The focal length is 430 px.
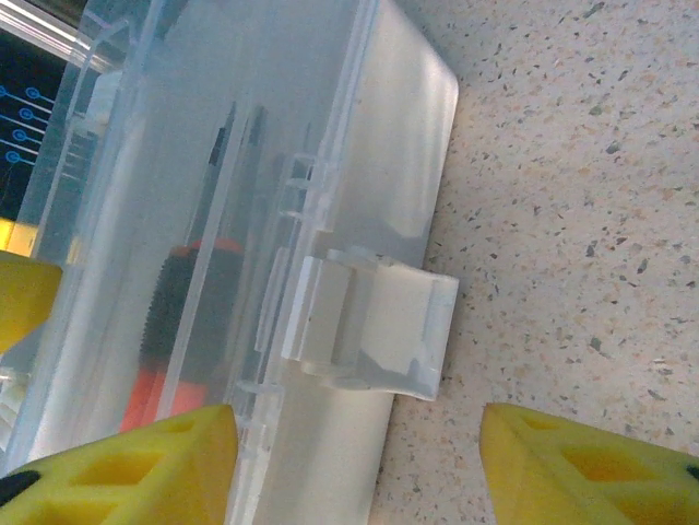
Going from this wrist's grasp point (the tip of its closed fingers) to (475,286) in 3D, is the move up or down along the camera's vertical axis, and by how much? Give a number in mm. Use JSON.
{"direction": "up", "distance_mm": 27}

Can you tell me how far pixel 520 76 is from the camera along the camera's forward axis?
17.7 centimetres

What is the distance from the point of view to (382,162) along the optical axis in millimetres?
159

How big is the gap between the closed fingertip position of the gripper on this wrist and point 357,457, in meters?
0.085

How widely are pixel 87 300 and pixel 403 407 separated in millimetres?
126

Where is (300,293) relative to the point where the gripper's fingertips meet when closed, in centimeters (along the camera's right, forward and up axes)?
(-1.7, 3.6, 2.7)

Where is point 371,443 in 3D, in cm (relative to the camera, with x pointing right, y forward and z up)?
(0.8, 17.3, -7.2)

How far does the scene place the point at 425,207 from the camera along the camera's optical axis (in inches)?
7.19

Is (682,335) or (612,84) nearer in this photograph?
(682,335)

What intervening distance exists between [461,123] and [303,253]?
4.19 inches

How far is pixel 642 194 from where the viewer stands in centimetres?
13.6

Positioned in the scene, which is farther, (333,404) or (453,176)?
(453,176)

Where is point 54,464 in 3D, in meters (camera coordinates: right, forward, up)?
(-0.046, 0.066, -0.031)

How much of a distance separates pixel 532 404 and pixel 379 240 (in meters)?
0.078

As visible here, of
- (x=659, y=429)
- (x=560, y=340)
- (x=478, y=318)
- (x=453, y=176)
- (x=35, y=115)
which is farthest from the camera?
(x=35, y=115)

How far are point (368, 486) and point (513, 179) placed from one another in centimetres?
13.7

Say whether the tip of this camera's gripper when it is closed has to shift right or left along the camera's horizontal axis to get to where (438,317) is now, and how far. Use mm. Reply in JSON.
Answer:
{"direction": "right", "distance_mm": 33}

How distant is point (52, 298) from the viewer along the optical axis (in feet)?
0.444

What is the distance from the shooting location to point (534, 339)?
148mm

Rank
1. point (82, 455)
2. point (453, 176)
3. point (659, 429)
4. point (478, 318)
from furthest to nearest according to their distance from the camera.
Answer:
point (453, 176) > point (478, 318) > point (659, 429) > point (82, 455)

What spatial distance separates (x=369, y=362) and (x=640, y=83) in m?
0.133

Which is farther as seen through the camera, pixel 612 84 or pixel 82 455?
pixel 612 84

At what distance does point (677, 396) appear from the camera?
11.9 centimetres

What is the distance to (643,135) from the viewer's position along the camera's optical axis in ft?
0.459

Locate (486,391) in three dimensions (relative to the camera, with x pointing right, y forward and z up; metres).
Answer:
(0.049, 0.155, -0.045)

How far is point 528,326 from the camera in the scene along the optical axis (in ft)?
0.494

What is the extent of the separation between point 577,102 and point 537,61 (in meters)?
0.028
